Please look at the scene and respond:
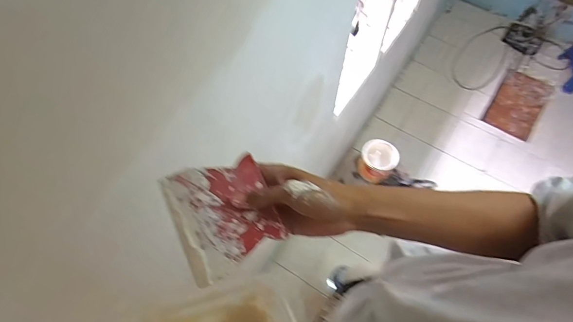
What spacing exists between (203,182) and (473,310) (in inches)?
11.37

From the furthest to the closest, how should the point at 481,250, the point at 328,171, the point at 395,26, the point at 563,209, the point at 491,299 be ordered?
1. the point at 395,26
2. the point at 328,171
3. the point at 481,250
4. the point at 563,209
5. the point at 491,299

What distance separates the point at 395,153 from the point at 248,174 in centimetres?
137.7

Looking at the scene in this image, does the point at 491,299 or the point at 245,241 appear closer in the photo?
the point at 491,299

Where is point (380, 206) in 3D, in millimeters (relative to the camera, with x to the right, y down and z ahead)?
(103, 50, 388)

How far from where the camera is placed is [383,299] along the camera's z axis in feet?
1.489

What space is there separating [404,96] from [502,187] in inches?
34.39

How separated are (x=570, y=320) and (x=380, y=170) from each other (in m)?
1.467

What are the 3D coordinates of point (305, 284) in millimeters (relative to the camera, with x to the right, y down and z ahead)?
(103, 660, 1894)

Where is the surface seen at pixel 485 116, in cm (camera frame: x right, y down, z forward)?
(143.4, -32.4, 254.6)

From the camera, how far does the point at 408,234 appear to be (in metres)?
0.407

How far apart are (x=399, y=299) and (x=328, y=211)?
149 millimetres

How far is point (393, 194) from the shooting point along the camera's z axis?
39.5 cm

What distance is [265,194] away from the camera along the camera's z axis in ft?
1.215

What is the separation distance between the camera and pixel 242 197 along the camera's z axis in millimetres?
380

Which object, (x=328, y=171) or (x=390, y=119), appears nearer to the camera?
(x=328, y=171)

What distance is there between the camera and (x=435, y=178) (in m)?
2.552

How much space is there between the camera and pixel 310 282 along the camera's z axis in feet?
6.298

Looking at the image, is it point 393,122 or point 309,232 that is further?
point 393,122

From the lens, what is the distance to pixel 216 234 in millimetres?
375

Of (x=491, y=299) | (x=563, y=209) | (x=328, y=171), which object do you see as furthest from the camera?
(x=328, y=171)

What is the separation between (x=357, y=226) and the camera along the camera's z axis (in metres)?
0.392

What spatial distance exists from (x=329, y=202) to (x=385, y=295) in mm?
173
